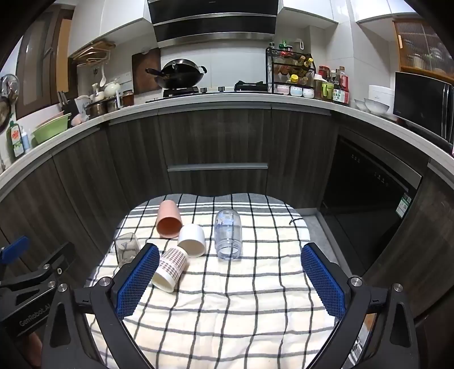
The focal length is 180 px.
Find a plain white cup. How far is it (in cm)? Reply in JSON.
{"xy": [192, 236], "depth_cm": 38.4}
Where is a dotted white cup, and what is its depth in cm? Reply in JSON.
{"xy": [170, 268], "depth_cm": 31.8}
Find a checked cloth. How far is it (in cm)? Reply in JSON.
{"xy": [241, 298], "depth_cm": 31.4}
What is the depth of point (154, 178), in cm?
102.1
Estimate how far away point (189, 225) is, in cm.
41.5
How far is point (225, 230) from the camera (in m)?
0.398
